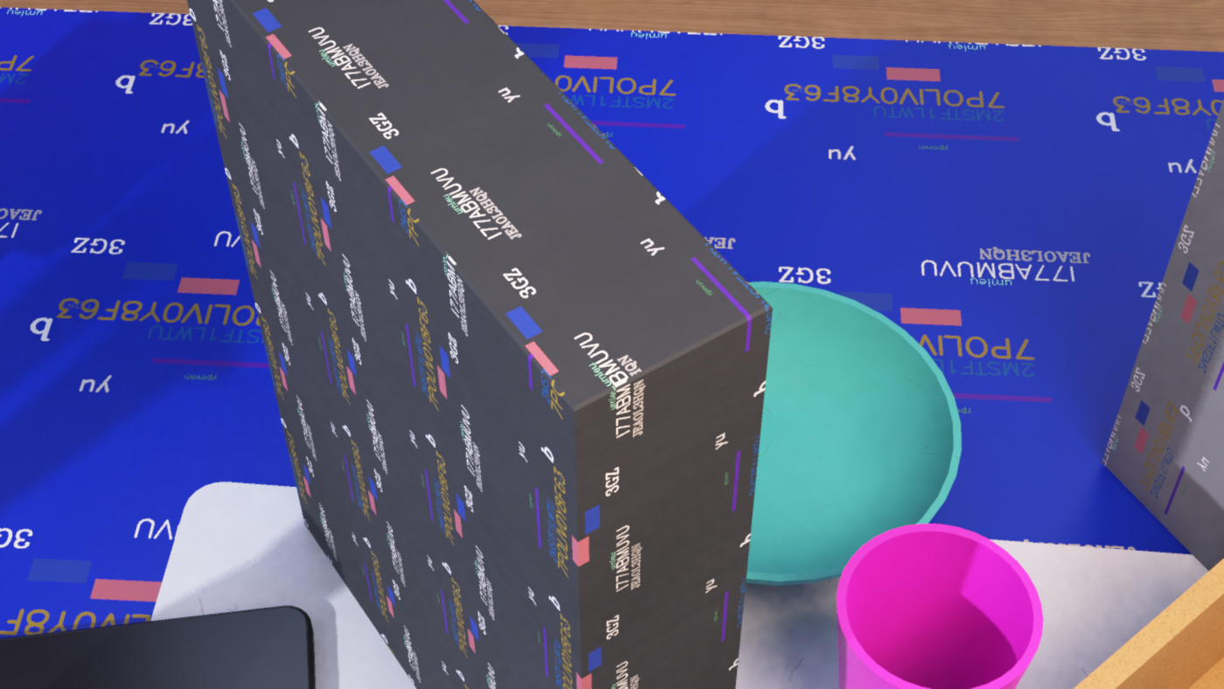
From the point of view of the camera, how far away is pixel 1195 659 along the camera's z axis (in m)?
0.643

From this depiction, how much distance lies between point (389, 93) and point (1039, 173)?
0.462 meters

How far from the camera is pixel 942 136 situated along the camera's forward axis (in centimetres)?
86.0

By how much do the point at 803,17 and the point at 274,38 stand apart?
1685 millimetres

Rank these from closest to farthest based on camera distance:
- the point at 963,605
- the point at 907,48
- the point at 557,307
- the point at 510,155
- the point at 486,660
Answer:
the point at 557,307 < the point at 510,155 < the point at 486,660 < the point at 963,605 < the point at 907,48

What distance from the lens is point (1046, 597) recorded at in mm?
695

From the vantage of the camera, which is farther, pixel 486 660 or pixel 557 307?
pixel 486 660

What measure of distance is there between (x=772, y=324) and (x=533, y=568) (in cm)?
30.2

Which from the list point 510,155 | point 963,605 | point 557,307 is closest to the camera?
point 557,307

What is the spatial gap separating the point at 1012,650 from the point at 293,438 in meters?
0.262

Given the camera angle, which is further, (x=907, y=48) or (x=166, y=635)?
(x=907, y=48)

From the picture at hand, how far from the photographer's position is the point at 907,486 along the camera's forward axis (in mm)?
708

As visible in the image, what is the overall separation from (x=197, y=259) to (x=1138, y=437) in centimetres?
40.6

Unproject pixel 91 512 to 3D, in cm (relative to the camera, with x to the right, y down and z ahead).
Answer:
(-20.5, 6.6, 72.1)

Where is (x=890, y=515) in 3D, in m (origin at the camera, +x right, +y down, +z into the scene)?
(0.107, 0.065, 0.702)

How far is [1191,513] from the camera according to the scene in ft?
2.283

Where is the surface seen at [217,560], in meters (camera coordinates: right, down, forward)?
(-0.152, 0.083, 0.706)

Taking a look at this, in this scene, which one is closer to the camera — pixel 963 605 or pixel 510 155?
pixel 510 155

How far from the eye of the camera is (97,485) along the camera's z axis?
0.730m

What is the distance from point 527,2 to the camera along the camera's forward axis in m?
2.120

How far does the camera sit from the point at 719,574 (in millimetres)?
484

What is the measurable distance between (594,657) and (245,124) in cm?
18.2

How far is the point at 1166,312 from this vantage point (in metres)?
0.659
